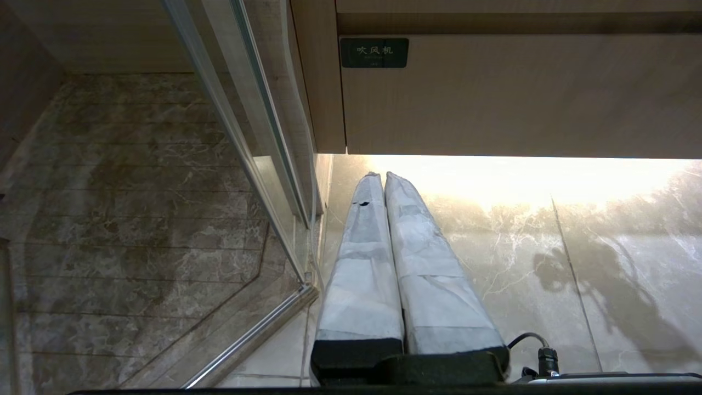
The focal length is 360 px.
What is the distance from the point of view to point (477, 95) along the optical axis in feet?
1.864

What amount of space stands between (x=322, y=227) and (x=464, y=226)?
326mm

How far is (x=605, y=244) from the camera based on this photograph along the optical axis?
0.780 metres

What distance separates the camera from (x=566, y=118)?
23.68 inches

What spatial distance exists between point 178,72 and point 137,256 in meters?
0.608

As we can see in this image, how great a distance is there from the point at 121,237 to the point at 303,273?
1.428 feet

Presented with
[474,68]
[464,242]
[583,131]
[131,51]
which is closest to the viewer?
[474,68]

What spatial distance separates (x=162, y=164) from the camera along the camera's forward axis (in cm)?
91.0

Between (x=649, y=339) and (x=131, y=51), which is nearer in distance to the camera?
(x=649, y=339)

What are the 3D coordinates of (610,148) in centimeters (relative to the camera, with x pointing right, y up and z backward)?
(48.4, 10.0, -66.1)

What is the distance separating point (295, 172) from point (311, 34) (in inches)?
9.40

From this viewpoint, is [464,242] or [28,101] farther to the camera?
[28,101]

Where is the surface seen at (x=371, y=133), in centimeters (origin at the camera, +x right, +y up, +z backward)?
(3.7, 12.5, -64.6)

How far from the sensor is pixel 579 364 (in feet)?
2.062

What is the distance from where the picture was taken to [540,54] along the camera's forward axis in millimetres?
503

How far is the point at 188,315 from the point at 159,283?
0.101 meters

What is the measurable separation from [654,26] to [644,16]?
1.02 inches

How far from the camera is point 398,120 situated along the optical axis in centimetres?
61.7

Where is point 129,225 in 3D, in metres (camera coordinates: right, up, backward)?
(-0.510, -0.053, -0.816)

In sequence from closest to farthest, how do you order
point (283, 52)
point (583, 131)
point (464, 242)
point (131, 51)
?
1. point (283, 52)
2. point (583, 131)
3. point (464, 242)
4. point (131, 51)

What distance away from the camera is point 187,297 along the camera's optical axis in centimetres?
72.4

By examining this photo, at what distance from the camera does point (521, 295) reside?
0.728 meters
